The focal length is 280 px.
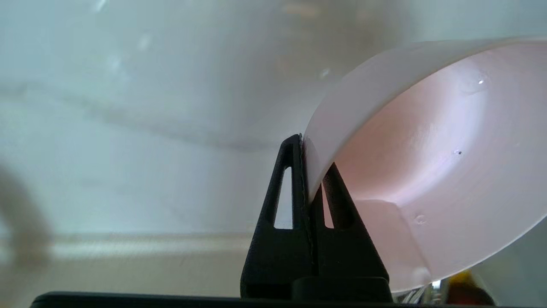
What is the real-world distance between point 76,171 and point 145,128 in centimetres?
7.8

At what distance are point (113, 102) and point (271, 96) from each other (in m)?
0.166

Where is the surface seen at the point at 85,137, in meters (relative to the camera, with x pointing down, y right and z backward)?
(-0.022, -0.200, -0.292)

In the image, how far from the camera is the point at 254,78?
0.971 feet

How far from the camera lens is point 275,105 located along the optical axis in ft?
1.005

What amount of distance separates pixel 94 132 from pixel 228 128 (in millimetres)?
142

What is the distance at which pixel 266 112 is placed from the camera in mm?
306

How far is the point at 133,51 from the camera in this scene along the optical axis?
0.260 metres

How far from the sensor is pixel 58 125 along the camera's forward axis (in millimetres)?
294

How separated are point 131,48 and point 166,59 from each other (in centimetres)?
3.1

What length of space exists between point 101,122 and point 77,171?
57 millimetres

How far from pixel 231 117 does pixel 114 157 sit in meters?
0.127

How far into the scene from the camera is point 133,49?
0.258 metres

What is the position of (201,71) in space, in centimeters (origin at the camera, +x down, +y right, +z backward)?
(-9.0, -7.6, -28.9)

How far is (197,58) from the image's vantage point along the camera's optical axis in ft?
0.904

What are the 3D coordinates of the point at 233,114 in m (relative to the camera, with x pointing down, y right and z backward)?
(-0.047, -0.045, -0.301)

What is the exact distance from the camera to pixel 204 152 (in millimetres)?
304

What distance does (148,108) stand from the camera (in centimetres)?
29.5
